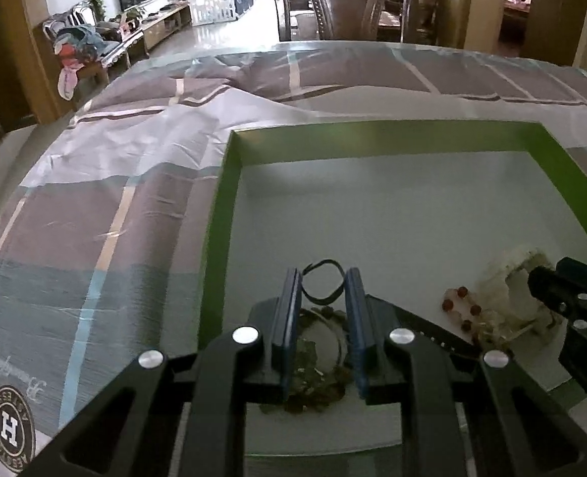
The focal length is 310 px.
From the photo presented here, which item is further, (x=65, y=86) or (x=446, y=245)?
(x=65, y=86)

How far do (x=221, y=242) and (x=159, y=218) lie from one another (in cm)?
11.7

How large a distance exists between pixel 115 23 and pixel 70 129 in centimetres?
316.7

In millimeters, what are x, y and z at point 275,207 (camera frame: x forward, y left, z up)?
(249, 14, 25)

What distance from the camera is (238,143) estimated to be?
8.73 inches

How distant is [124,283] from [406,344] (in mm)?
225

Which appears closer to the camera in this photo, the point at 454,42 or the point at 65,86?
the point at 454,42

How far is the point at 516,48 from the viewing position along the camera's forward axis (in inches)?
97.91

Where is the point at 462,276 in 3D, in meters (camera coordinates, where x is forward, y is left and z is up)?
(0.199, -0.120, -0.031)

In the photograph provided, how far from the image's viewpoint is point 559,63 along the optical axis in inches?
66.07

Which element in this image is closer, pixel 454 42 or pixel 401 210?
pixel 401 210

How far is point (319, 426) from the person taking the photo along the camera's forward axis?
0.155m

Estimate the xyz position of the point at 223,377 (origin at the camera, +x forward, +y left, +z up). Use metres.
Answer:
(0.067, 0.017, -0.033)

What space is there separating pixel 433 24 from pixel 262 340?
2763 millimetres

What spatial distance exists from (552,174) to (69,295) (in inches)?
17.46

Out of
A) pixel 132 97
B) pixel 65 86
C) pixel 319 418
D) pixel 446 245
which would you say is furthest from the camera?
pixel 65 86

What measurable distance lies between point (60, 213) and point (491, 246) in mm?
433

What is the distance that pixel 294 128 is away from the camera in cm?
21.7

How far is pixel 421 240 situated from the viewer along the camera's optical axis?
8.71 inches

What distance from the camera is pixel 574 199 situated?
17.8cm

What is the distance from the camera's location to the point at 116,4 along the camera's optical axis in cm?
253.9

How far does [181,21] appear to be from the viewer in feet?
11.490

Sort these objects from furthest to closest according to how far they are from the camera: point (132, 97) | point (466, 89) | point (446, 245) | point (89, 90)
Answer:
point (89, 90), point (132, 97), point (466, 89), point (446, 245)
